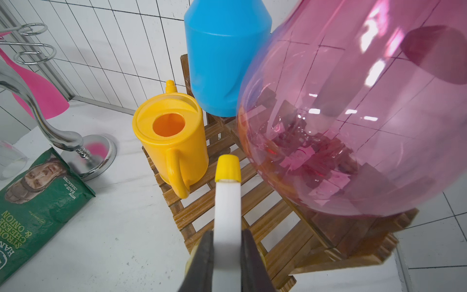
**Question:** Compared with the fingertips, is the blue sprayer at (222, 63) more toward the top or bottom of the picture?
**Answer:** top

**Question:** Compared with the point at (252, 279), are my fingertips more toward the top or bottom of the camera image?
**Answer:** top

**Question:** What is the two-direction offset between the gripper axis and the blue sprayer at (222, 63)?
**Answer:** 0.2 in left, 3.3 in up

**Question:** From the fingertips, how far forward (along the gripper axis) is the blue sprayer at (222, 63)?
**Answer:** roughly 4.6 in

